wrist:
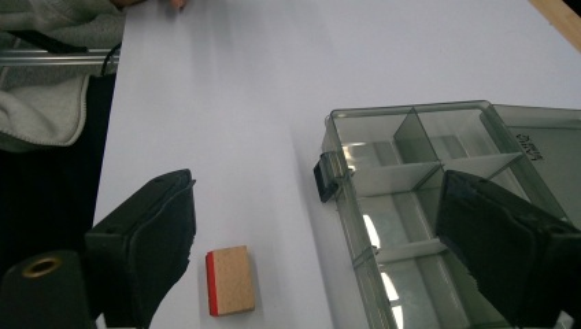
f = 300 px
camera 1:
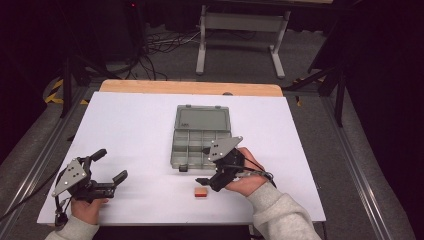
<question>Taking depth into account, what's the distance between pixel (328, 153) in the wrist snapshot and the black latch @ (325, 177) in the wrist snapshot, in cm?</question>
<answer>1.7 cm.</answer>
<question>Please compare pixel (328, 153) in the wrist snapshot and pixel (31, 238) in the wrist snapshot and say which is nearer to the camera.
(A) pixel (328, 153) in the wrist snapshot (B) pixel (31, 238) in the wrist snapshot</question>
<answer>(A) pixel (328, 153) in the wrist snapshot</answer>
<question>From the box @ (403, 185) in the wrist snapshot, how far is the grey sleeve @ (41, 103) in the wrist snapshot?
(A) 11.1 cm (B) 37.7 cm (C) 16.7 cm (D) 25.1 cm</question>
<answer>(B) 37.7 cm</answer>
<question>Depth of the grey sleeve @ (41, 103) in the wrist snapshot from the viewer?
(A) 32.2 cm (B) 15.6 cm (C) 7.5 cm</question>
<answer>(A) 32.2 cm</answer>
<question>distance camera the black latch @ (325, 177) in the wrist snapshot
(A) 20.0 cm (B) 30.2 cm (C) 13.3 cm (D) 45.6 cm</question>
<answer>(A) 20.0 cm</answer>
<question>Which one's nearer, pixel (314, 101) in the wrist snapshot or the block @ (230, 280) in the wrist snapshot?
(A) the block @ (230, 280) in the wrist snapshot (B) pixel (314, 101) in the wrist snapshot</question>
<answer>(A) the block @ (230, 280) in the wrist snapshot</answer>
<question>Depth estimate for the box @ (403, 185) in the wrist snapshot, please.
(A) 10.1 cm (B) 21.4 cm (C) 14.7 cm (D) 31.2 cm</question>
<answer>(B) 21.4 cm</answer>
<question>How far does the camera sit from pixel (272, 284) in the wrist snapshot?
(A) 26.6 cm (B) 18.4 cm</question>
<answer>(B) 18.4 cm</answer>
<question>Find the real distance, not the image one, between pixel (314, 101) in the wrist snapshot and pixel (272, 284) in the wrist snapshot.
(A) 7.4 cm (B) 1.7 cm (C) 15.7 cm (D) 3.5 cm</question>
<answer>(C) 15.7 cm</answer>
